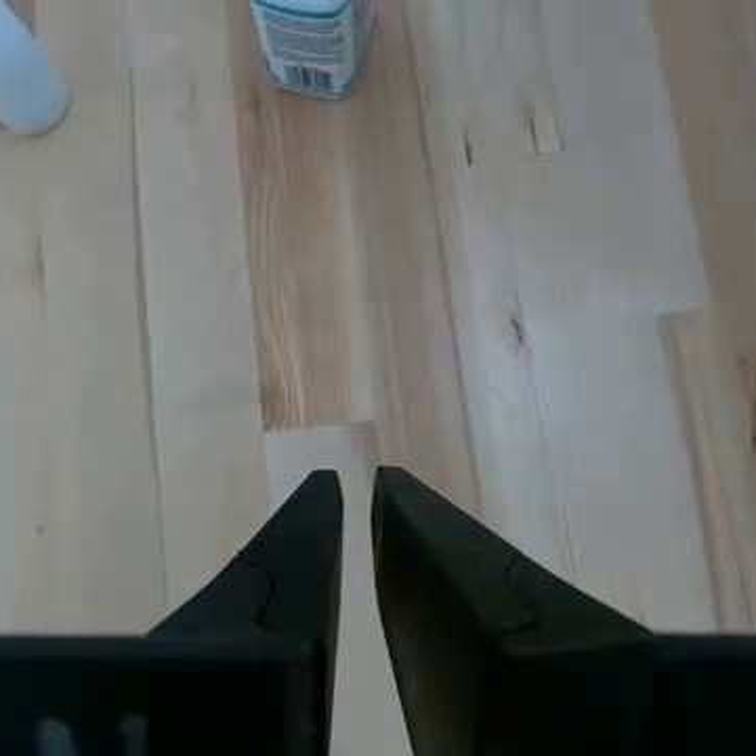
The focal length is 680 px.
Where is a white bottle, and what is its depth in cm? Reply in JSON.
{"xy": [313, 32], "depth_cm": 24.1}
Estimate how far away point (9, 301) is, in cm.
28.4
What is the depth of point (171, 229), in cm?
28.1
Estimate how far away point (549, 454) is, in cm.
25.2
